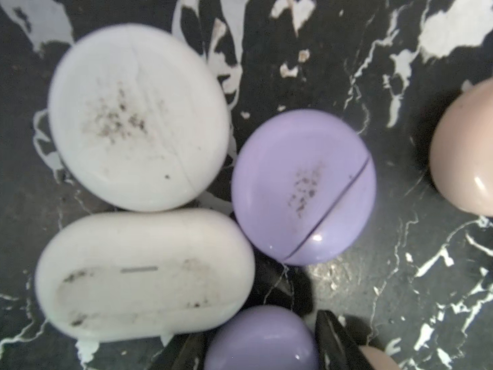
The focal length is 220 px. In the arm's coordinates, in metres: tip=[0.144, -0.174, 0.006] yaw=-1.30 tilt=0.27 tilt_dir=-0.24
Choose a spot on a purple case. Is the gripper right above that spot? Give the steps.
Purple case: at (261, 361)
Where the gripper would land: (263, 323)
Gap right in the image ~ -0.004 m
Gap up in the image ~ 0.004 m
Image right, in the arm's axes = (cos(yaw), sin(yaw)) = (cos(-1.30), sin(-1.30)) = (0.267, -0.964)
Image up, in the arm's axes = (-sin(yaw), cos(yaw)) = (0.964, 0.267)
Move = gap right * image right + gap up * image up = -0.004 * (0.267, -0.964) + 0.004 * (0.964, 0.267) = (0.003, 0.005) m
New position = tip + move = (0.144, -0.174) + (0.003, 0.005) = (0.147, -0.169) m
Length of the move = sqrt(0.003**2 + 0.005**2) = 0.006 m
Lined up (within 0.02 m)? 0.006 < 0.02, so yes
